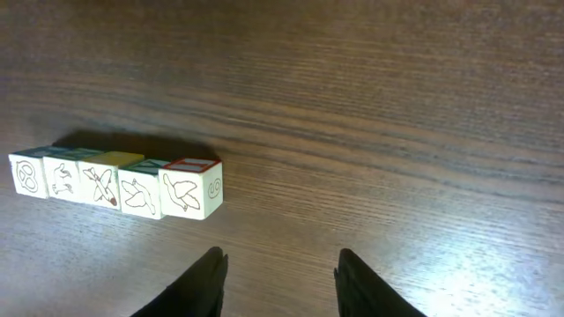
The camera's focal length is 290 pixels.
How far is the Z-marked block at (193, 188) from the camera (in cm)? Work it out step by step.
Real size ≈ 3.9 cm
Edges: (159, 188), (222, 188)
Size in pixels = 222 − 159 = 63 px
Depth = focal length × real size ÷ size in pixels = 290 × 3.9 ÷ 63 = 18.0 cm
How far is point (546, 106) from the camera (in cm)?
14.3
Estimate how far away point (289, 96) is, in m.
0.17
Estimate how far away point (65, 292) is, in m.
0.27
